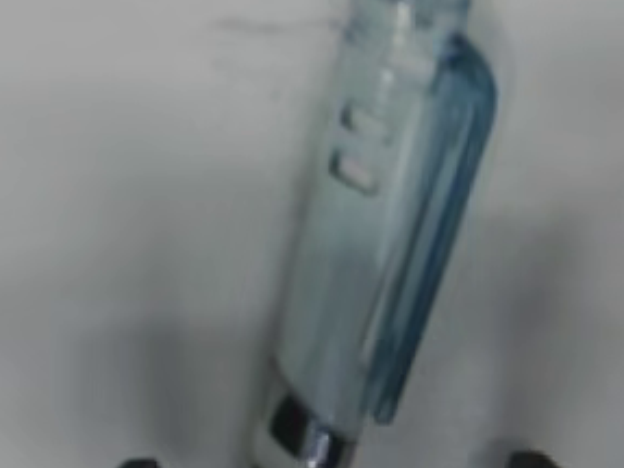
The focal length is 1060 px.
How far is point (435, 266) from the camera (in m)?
0.11
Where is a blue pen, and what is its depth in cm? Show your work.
Position in the image: (351, 308)
Endpoints: (276, 329), (411, 364)
Span in pixels = √((411 - 276)² + (364 - 329)²) = 139 px
Actual span ≈ 1.5 cm
Distance from the camera = focal length × actual span / span in pixels = 1060 × 1.5 / 139 = 11.4 cm
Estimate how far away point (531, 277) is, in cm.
11.4
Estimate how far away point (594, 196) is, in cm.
11.0
